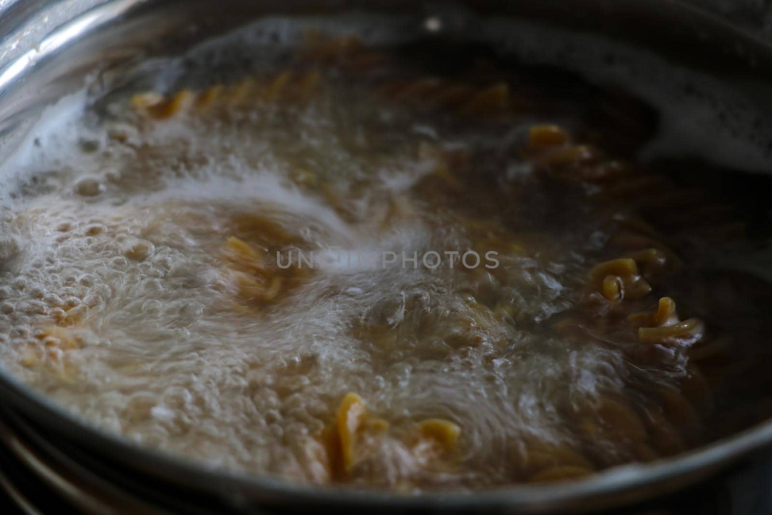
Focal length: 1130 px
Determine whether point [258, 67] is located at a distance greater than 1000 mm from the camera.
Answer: No
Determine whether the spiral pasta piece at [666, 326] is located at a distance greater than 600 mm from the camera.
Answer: No
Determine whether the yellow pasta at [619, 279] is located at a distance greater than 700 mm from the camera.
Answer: No
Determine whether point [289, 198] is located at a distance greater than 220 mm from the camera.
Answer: Yes
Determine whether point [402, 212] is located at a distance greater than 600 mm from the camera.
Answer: No
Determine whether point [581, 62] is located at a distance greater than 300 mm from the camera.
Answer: Yes
